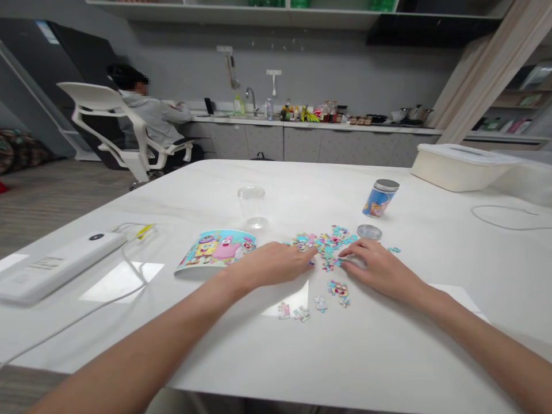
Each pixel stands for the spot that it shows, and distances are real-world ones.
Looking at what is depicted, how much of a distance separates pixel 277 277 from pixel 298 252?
0.054 metres

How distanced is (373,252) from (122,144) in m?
2.352

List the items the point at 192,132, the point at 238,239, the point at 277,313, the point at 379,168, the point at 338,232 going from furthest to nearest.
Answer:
the point at 192,132
the point at 379,168
the point at 338,232
the point at 238,239
the point at 277,313

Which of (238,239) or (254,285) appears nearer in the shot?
(254,285)

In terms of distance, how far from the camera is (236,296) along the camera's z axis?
0.217m

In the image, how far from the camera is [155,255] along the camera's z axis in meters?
0.374

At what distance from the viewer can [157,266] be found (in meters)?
0.346

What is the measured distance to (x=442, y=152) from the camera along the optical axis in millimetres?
547

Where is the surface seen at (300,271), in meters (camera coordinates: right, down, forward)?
(0.036, 0.123, 0.252)

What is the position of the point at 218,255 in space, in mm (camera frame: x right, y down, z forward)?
(-92, 105, 310)

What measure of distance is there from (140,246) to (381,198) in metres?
0.537

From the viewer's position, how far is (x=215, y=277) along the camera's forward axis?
22.9cm

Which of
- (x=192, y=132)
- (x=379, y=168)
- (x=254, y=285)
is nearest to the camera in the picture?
(x=254, y=285)

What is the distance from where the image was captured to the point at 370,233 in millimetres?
381

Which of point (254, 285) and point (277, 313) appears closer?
point (254, 285)

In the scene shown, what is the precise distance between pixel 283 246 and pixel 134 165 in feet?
6.662

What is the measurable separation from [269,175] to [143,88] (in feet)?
6.291

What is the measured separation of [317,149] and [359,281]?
6.548ft

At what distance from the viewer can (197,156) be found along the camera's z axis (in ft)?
7.347

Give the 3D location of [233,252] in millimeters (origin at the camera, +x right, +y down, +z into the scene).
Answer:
(-71, 103, 319)

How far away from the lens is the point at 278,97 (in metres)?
2.089

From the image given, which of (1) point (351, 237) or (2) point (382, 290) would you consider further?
(1) point (351, 237)

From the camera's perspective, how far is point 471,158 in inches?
19.36
